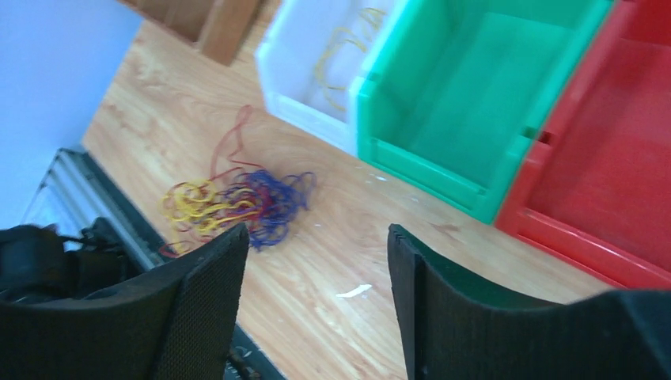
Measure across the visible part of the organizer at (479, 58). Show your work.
Physical size ~ 12.0 cm
Opposite edges: (394, 28), (547, 113)
Size in the image = sqrt((547 - 394)**2 + (113 - 28)**2) = 175 px
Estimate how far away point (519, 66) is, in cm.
27.8
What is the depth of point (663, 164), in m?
0.225
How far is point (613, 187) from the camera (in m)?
0.235
